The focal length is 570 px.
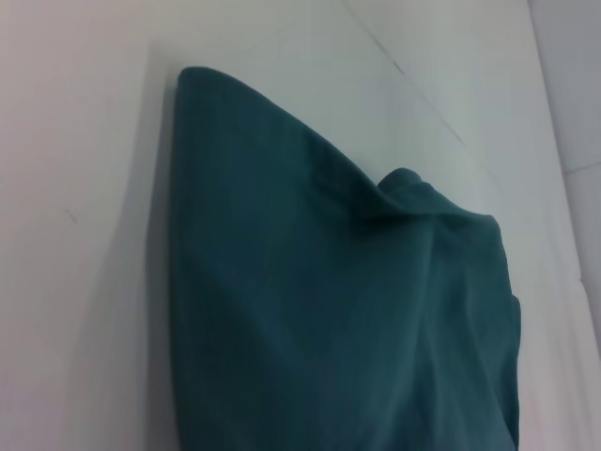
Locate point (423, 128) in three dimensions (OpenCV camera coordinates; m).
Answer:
(0.103, -0.081, 0.456)

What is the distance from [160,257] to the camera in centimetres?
20.0

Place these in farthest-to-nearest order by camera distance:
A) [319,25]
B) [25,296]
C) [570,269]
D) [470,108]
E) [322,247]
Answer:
1. [570,269]
2. [470,108]
3. [319,25]
4. [322,247]
5. [25,296]

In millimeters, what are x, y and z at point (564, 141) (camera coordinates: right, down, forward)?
(453, -149, 970)

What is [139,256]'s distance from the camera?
19.3 cm

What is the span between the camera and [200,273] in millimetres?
203

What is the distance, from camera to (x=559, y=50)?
3.379 feet

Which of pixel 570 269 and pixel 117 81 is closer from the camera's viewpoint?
pixel 117 81

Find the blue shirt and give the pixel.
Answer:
(310, 329)

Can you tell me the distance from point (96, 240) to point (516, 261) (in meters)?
0.488

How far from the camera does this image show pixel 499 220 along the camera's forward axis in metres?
0.567

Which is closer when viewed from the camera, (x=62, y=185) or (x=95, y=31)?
(x=62, y=185)

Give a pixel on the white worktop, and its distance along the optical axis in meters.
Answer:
(85, 236), 0.179 meters

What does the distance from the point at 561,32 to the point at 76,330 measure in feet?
3.586

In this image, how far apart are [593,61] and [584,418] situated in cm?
62.9

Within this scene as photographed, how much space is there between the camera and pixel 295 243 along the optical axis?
0.840 ft

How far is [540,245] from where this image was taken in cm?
68.5

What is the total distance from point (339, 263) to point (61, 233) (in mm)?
138

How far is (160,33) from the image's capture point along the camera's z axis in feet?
0.753
